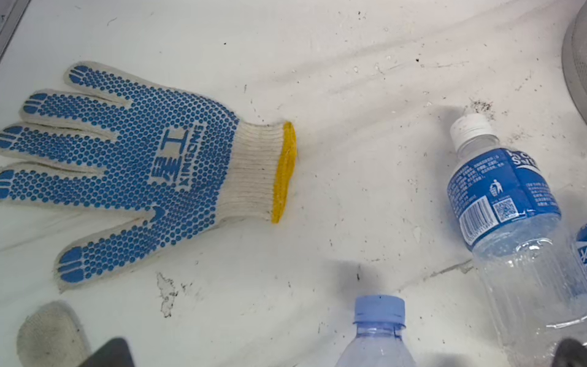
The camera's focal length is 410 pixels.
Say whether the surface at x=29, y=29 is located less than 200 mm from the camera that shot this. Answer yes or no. no
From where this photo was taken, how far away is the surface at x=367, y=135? 332 mm
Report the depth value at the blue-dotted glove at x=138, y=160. 331 mm
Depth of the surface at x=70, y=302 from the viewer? 303 mm
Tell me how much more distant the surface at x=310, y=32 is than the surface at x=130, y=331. 75 mm
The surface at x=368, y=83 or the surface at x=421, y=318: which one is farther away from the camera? the surface at x=368, y=83
